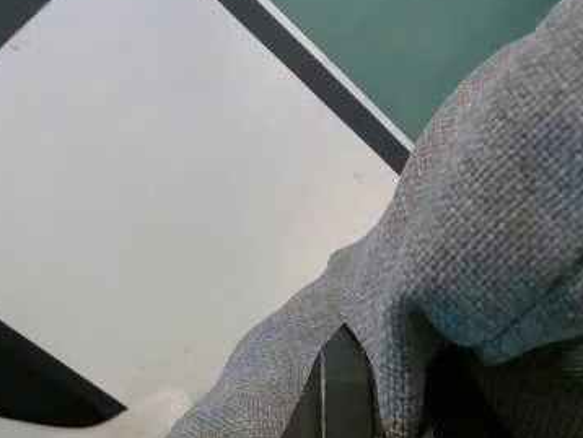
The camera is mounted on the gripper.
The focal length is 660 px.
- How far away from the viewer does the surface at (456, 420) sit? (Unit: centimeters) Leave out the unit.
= 8
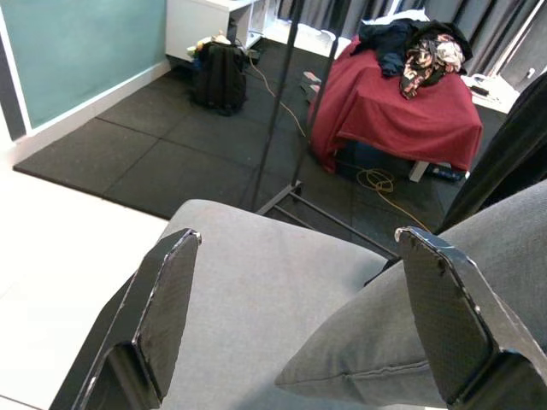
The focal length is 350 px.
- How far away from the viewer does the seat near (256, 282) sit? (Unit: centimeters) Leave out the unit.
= 65
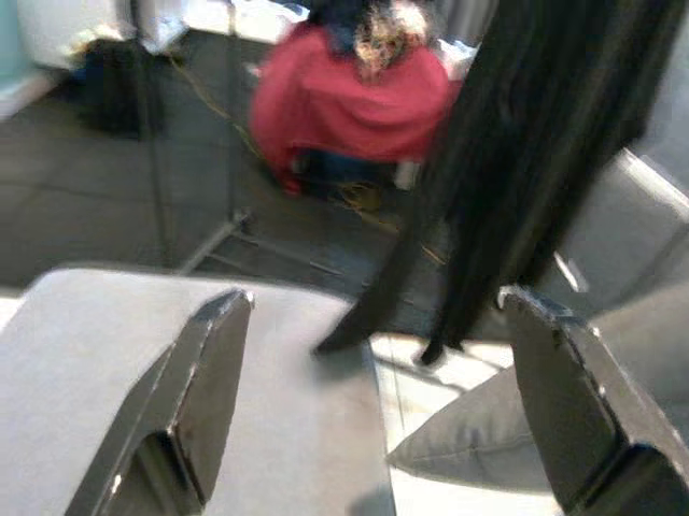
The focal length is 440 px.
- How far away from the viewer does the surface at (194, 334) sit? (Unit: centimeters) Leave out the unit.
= 8
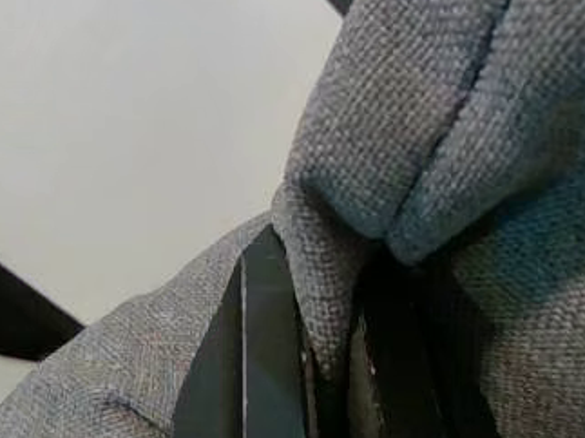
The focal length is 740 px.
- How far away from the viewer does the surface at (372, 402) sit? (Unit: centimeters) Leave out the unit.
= 7
